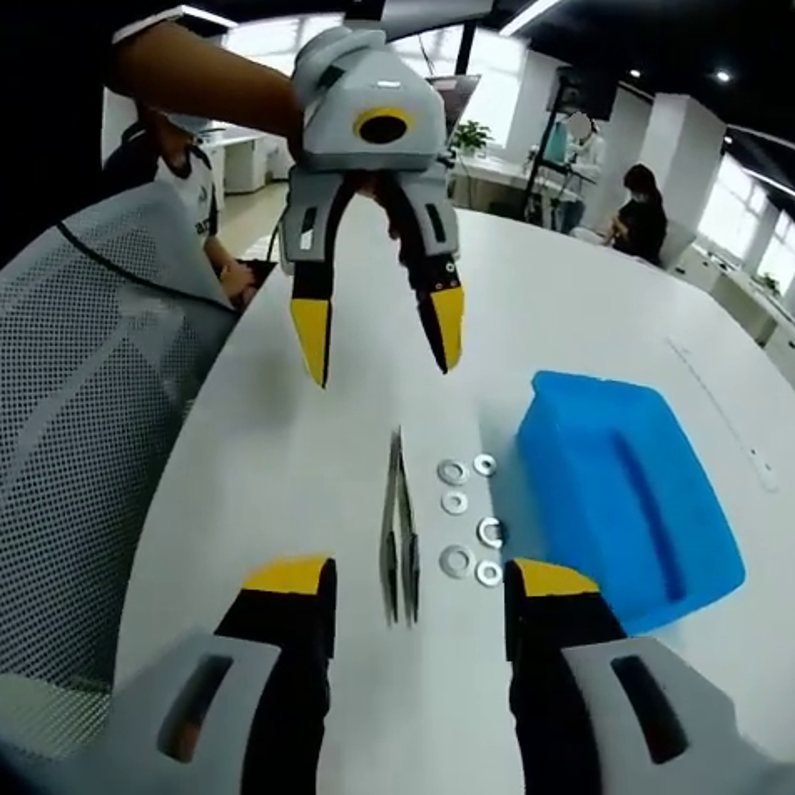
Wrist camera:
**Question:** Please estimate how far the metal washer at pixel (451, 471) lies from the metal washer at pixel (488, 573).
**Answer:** ~70 millimetres

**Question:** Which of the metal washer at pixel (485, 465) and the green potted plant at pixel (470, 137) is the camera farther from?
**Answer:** the green potted plant

